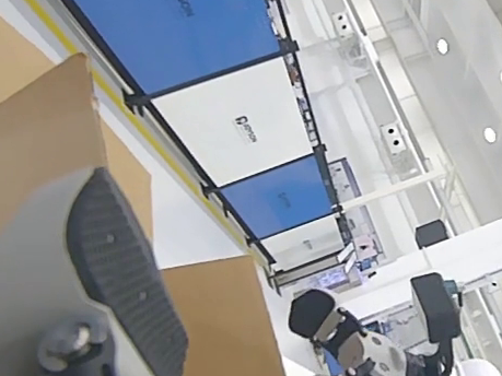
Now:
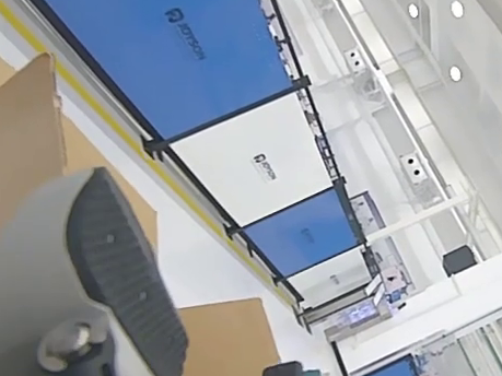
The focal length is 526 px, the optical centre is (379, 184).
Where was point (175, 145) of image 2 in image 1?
[157, 101]
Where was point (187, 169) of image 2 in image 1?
[167, 126]
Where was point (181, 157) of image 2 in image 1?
[161, 114]
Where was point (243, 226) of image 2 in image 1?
[220, 186]
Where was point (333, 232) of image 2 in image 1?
[309, 198]
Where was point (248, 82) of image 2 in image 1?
[235, 42]
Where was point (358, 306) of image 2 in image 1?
[329, 272]
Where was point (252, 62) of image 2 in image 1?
[239, 21]
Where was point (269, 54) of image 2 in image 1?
[257, 11]
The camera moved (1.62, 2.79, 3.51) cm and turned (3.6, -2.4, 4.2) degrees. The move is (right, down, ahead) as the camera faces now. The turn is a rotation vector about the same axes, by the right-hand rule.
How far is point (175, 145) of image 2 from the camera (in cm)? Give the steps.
Match in image 1: (157, 101)
Lens distortion: small
Corrected for the turn = (157, 101) rotated by (-3.6, 2.4, -4.2) degrees = (180, 151)
Parallax in y = 151 - 145 = 6 px, too small to triangulate
Estimated depth ≈ 341.9 cm
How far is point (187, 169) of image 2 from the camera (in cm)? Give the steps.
Match in image 1: (167, 126)
Lens distortion: small
Corrected for the turn = (167, 126) rotated by (-3.6, 2.4, -4.2) degrees = (191, 174)
Parallax in y = 174 - 169 = 5 px, too small to triangulate
Estimated depth ≈ 364.6 cm
